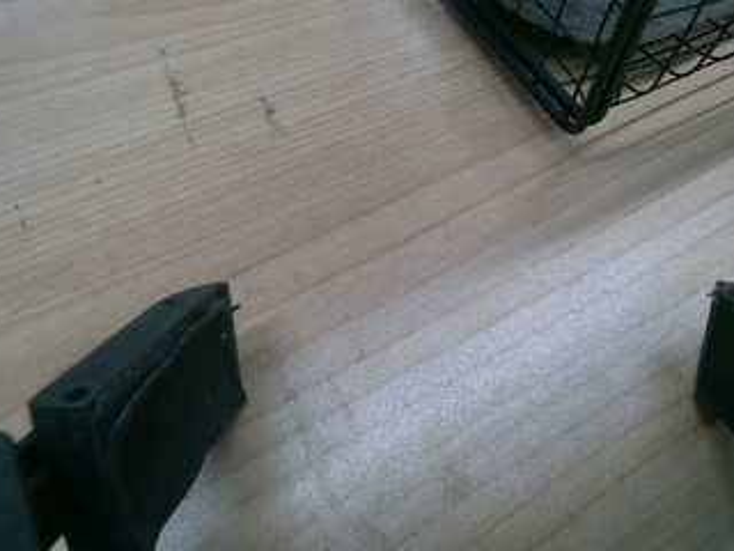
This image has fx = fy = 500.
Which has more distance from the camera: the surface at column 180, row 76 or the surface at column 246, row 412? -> surface at column 180, row 76
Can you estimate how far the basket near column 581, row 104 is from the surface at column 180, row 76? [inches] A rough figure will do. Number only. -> 4
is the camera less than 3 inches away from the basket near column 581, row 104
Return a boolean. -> false
